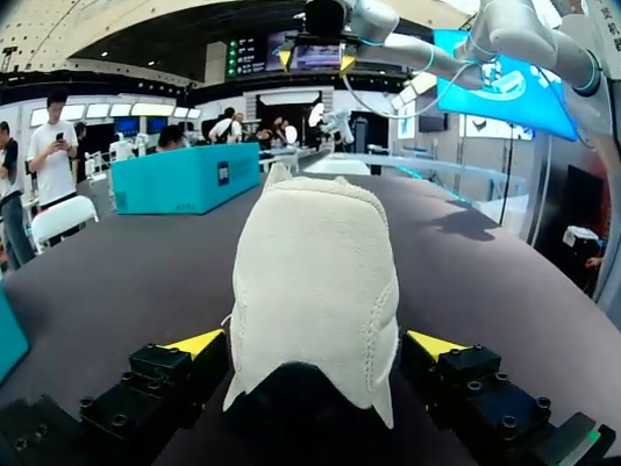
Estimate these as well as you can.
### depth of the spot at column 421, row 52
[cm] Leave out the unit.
48.1

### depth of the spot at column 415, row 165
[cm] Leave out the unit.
207.9

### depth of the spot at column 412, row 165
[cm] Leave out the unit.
208.7

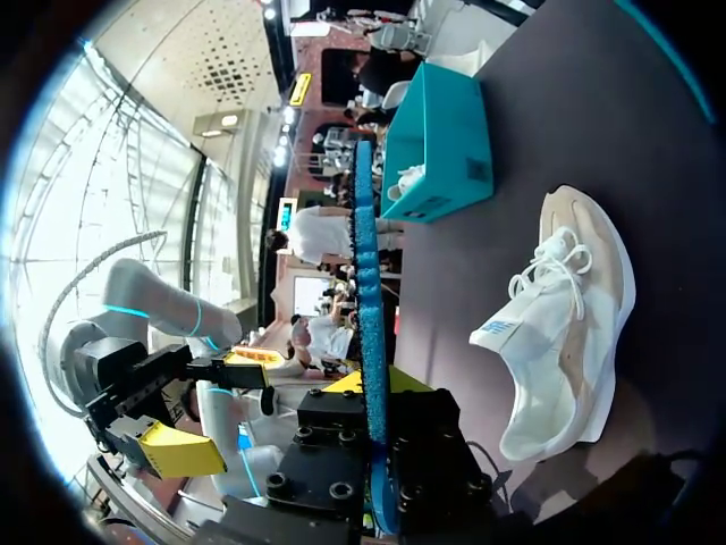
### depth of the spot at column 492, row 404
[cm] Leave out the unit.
34.4

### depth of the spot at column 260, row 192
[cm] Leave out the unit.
613.6

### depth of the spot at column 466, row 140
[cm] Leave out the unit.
36.2

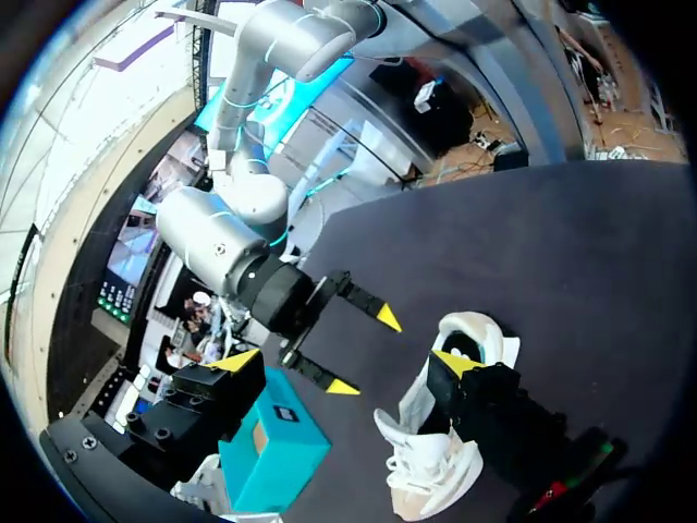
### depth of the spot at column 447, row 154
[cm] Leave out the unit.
186.7

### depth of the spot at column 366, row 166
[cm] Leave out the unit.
203.3

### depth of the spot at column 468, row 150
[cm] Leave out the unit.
163.0

